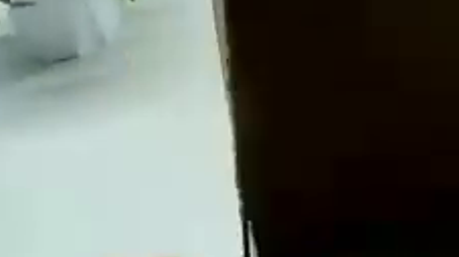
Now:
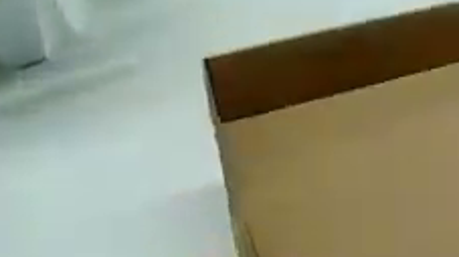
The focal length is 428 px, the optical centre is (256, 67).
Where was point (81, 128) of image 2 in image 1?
[108, 109]
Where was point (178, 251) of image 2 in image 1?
[180, 197]
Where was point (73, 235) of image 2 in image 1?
[95, 183]
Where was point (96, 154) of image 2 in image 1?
[118, 127]
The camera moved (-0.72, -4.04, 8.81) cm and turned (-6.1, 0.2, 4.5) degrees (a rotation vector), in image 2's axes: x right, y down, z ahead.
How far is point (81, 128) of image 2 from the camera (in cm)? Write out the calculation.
Match in image 1: (108, 109)
Lens distortion: too large to triangulate
Depth ≈ 32.6 cm
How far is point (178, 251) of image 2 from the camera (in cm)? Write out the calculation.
Match in image 1: (180, 197)
Lens distortion: too large to triangulate
Depth ≈ 23.7 cm
